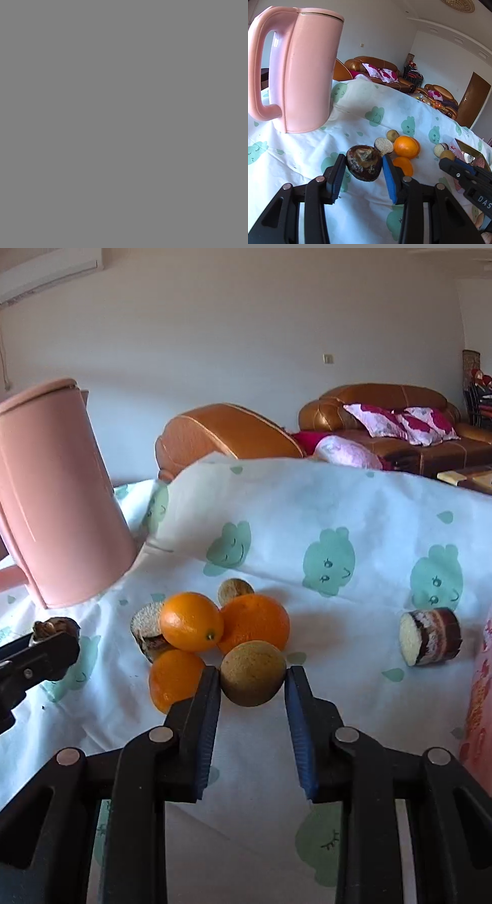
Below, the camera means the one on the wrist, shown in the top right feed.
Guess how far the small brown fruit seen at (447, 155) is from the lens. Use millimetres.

135 millimetres, roughly.

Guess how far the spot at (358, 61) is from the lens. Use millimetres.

Maybe 2267 millimetres.

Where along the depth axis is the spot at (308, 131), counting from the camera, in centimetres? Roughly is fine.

It's roughly 19 centimetres from the lens.

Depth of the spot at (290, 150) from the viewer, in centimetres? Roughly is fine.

It's 14 centimetres away.

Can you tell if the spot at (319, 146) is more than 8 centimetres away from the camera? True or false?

true

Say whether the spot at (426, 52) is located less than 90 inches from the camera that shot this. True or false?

false

